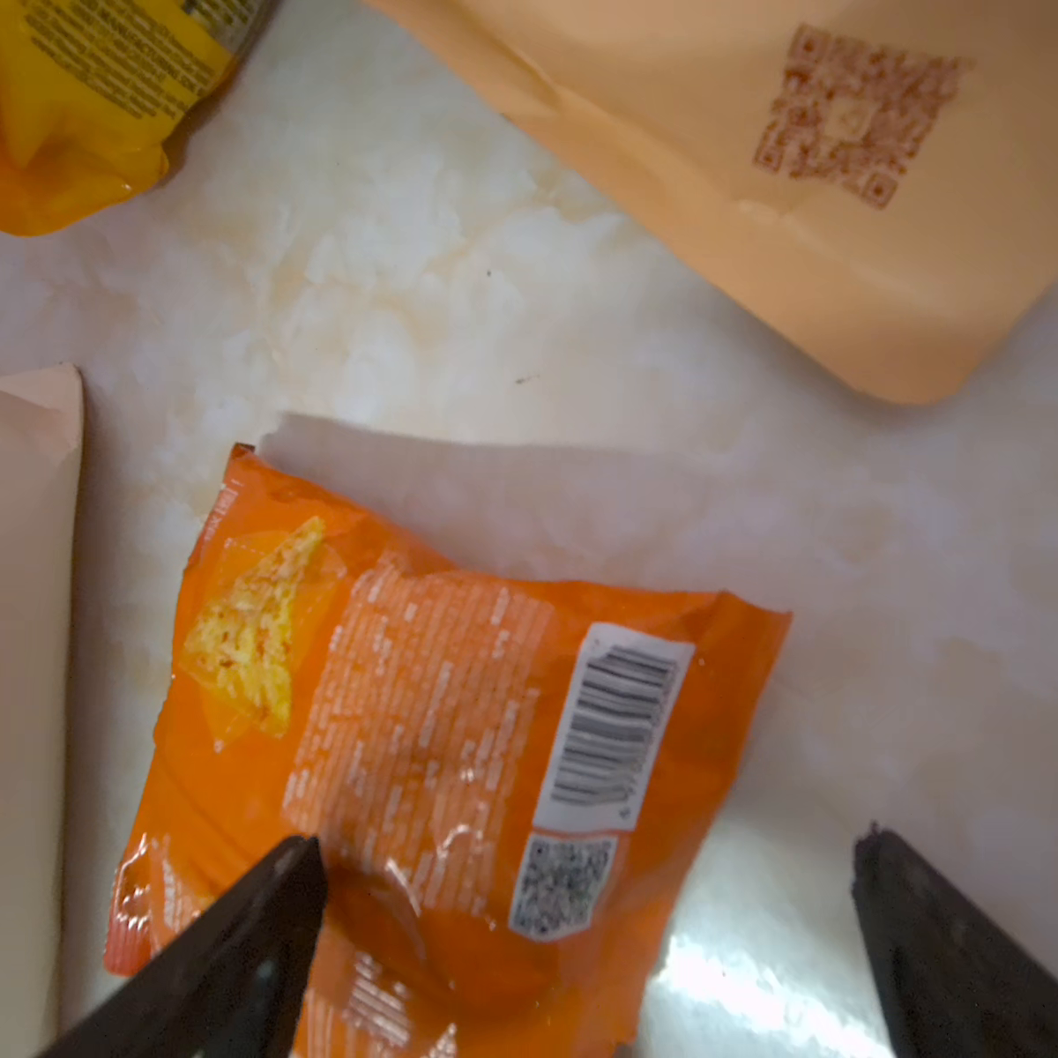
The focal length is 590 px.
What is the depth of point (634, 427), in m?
0.121
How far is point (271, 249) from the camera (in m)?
0.165
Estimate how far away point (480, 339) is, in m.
0.136
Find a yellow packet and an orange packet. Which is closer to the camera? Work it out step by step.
Yellow packet: at (56, 90), depth ~ 14.4 cm
Orange packet: at (497, 736), depth ~ 8.9 cm
Comparison: 8.9 < 14.4
Closer: orange packet
